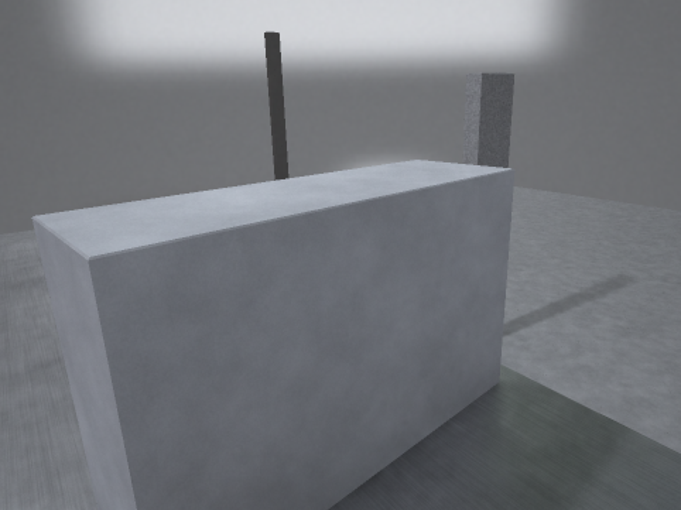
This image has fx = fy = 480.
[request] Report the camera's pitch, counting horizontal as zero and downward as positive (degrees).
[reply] around 18°
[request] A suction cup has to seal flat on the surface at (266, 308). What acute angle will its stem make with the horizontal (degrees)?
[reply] around 0°
